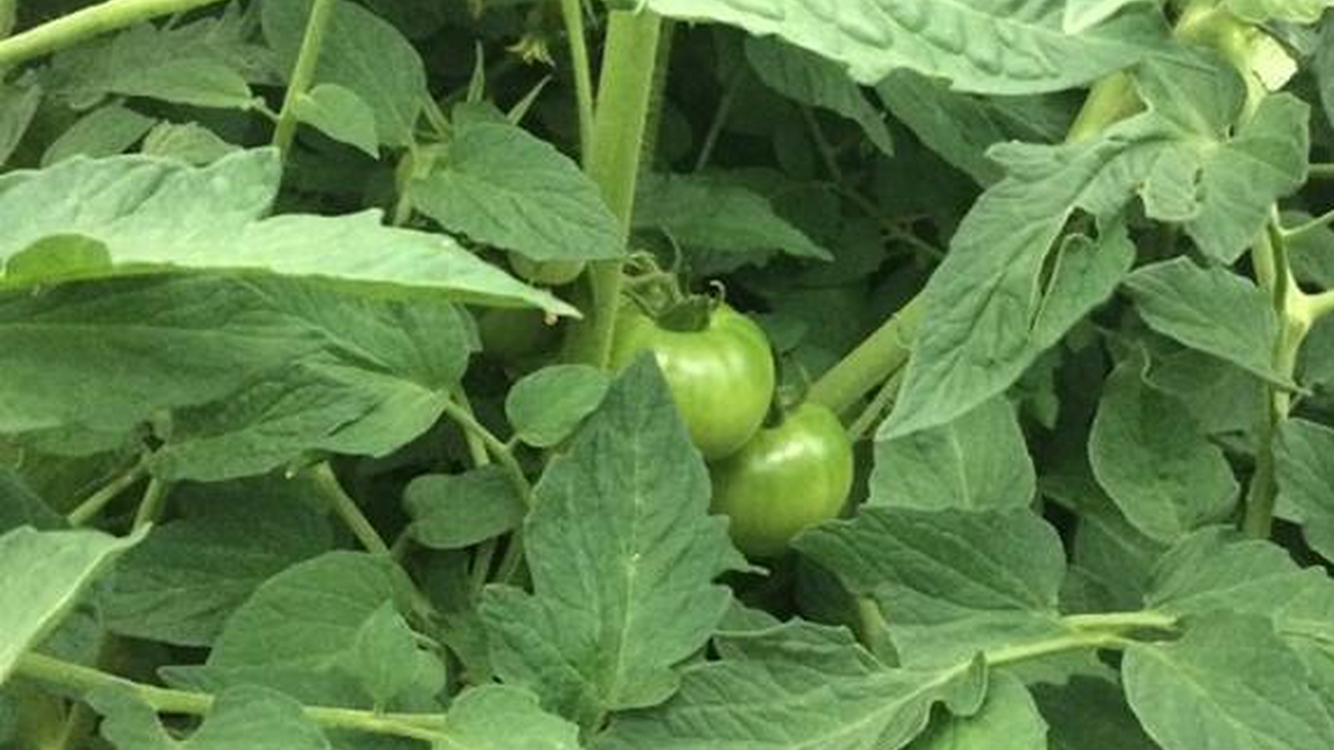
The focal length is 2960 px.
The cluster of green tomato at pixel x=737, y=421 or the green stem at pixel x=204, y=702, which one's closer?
The green stem
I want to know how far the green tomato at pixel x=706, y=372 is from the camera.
78.9 cm
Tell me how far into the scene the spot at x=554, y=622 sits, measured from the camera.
73.6 cm
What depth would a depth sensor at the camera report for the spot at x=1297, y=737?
71.0 cm
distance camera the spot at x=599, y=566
73.7 cm
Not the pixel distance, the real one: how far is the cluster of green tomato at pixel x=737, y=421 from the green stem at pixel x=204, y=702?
17.6 cm
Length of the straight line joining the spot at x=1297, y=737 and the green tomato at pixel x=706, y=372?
18.8 cm
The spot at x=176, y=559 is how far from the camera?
74.5 cm
